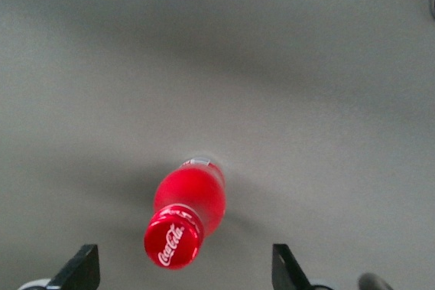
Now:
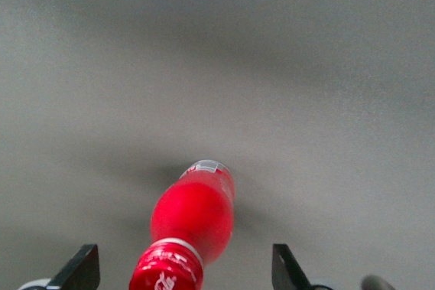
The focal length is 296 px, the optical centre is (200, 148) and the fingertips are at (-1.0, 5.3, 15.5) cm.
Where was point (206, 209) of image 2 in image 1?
[203, 187]
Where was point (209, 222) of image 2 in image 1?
[207, 197]
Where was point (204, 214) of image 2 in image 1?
[202, 191]
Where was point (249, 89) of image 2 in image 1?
[239, 93]
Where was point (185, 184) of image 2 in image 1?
[184, 169]
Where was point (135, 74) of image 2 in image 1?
[134, 79]
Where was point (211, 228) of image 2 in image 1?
[208, 203]
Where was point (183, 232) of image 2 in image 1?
[186, 200]
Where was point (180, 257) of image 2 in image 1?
[186, 214]
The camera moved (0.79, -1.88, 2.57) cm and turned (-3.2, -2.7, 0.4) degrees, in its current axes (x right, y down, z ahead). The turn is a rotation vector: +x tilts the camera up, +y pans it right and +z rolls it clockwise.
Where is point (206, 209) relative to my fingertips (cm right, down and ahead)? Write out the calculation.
In image 1: (203, 187)
Lens distortion: small
With the camera's turn undone = (203, 187) rotated by (3.2, 2.7, -0.4) degrees = (217, 170)
Shift in y = 170 - 209 = -39 px
Pixels from centre = 170 - 148 = 22 px
Depth = (focal length · move down - pixels from centre · move ahead) / shift = (296 · (-1.88) - 22 · 2.57) / (-39) = (-556.48 - 56.54) / (-39) = -613.02 / (-39) = 15.7 cm
Right of the camera = (x - centre x) · depth / focal length = (206 - 200) · 15.7 / 296 = 0.3 cm
Down from the camera = (y - centre y) · depth / focal length = (209 - 148) · 15.7 / 296 = 3.2 cm
Offset = (right, down, depth) - fingertips = (0.3, 3.2, 15.7) - (-1.0, 5.3, 15.5) = (1.3, -2.1, 0.2) cm
Between the fingers? no
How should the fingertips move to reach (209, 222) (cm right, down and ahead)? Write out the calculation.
In image 1: (207, 197)
Lens distortion: small
With the camera's turn undone = (207, 197) rotated by (3.2, 2.7, -0.4) degrees = (221, 180)
Shift in y = 180 - 222 = -42 px
Pixels from centre = 180 - 148 = 32 px
Depth = (focal length · move down - pixels from centre · move ahead) / shift = (296 · (-1.88) - 32 · 2.57) / (-42) = (-556.48 - 82.24) / (-42) = -638.72 / (-42) = 15.2 cm
Right of the camera = (x - centre x) · depth / focal length = (209 - 200) · 15.2 / 296 = 0.5 cm
Down from the camera = (y - centre y) · depth / focal length = (222 - 148) · 15.2 / 296 = 3.8 cm
Offset = (right, down, depth) - fingertips = (0.5, 3.8, 15.2) - (-1.0, 5.3, 15.5) = (1.5, -1.5, -0.3) cm
Between the fingers? maybe
